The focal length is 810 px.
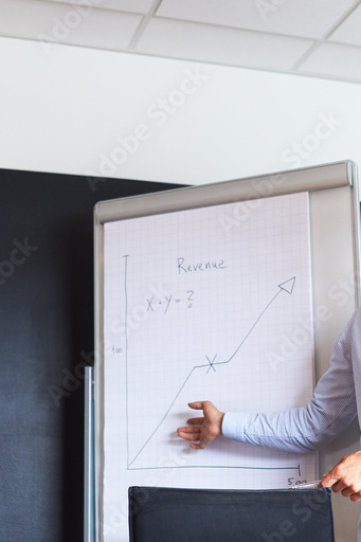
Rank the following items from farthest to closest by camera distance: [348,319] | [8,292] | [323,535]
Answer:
1. [8,292]
2. [348,319]
3. [323,535]

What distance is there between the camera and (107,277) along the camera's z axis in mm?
3091

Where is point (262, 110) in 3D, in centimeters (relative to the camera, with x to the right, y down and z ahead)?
(39, -75, 393)

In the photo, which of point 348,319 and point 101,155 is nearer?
point 348,319

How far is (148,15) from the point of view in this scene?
11.6 ft

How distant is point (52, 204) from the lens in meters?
3.44

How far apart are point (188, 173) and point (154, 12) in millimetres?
689

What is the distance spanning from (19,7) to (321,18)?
126cm

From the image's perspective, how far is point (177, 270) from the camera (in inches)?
118

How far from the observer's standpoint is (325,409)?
2603mm

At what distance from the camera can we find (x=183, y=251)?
302 centimetres

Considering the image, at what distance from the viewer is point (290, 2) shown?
3.44m

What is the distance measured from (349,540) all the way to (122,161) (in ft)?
6.30

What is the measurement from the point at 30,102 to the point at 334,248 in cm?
157

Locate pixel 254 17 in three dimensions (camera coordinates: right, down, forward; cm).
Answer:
(31, -106, 354)

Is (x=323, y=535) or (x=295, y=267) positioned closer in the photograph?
(x=323, y=535)

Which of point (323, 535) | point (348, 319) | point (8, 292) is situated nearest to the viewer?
point (323, 535)

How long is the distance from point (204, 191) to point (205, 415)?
845 millimetres

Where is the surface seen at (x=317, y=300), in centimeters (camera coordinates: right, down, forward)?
(47, 10, 280)

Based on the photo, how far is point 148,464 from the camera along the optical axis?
2.81m

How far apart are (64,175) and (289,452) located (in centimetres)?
155

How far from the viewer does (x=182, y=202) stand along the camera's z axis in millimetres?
3073

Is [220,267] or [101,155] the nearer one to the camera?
[220,267]
